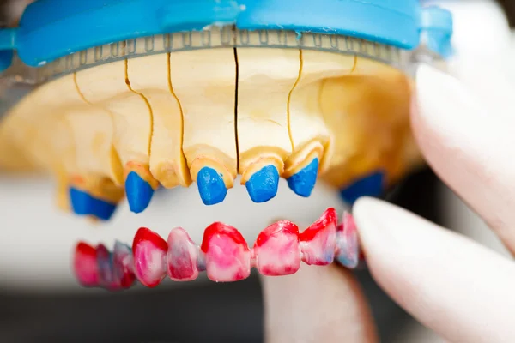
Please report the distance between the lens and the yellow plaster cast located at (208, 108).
0.142 meters
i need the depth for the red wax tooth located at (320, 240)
0.145 meters
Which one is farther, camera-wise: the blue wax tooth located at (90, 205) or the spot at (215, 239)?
The blue wax tooth located at (90, 205)
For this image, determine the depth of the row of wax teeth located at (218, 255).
0.140 meters
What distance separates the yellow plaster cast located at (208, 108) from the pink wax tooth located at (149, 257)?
0.027 meters
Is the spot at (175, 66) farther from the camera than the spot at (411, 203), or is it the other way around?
The spot at (411, 203)
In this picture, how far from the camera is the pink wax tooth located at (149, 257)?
0.144 meters
